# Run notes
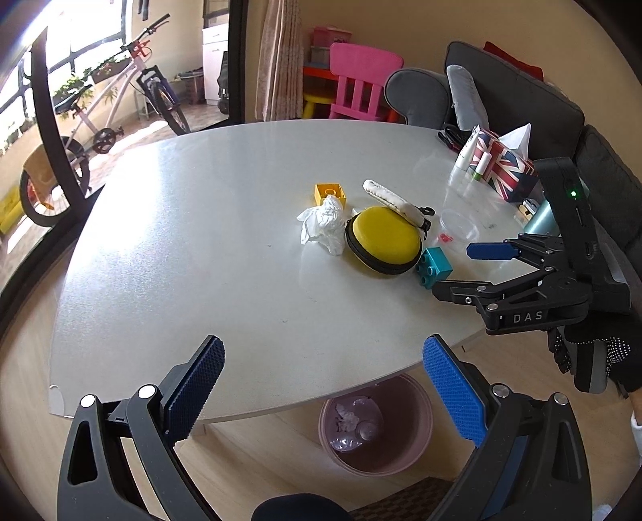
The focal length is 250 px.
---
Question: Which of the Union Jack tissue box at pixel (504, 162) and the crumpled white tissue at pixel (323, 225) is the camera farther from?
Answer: the Union Jack tissue box

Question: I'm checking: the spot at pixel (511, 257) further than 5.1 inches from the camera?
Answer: yes

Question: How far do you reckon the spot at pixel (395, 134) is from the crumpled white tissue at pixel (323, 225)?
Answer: 16.7 inches

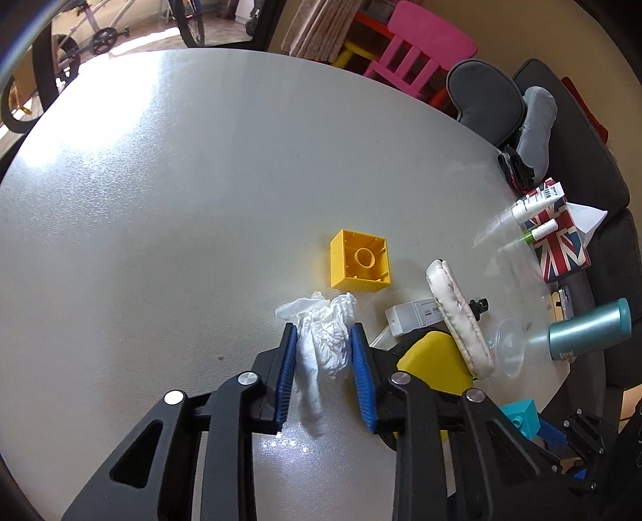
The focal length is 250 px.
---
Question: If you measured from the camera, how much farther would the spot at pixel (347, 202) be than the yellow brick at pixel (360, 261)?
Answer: 1.3 inches

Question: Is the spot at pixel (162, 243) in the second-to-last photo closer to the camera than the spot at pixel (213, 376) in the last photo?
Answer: no

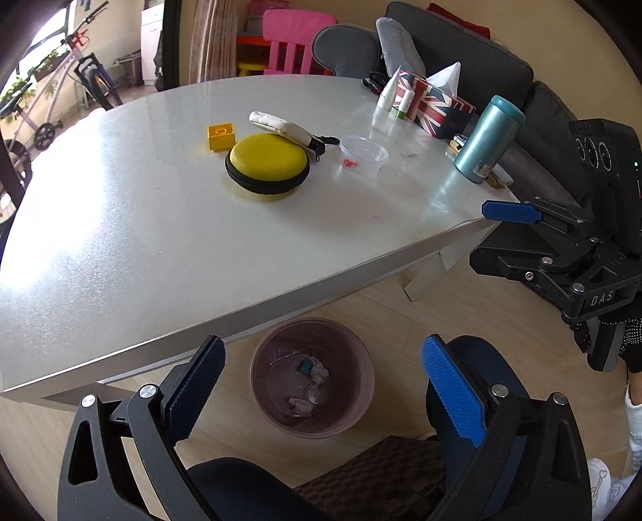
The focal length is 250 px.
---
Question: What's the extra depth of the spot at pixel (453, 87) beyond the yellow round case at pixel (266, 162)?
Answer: 6.0 inches

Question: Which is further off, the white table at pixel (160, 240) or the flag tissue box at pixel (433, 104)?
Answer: the flag tissue box

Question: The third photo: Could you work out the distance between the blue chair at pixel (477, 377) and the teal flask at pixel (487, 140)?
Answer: 15.0 inches

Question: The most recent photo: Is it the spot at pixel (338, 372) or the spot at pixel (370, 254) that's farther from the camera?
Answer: the spot at pixel (338, 372)

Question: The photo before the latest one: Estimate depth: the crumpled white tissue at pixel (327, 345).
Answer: 4.3 inches

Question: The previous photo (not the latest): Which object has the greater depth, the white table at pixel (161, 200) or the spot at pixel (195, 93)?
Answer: the spot at pixel (195, 93)

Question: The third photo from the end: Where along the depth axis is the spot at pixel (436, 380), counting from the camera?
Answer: 3.7 inches

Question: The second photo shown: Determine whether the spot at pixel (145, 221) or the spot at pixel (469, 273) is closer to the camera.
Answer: the spot at pixel (145, 221)

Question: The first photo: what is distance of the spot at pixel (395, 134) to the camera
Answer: 20.1 inches

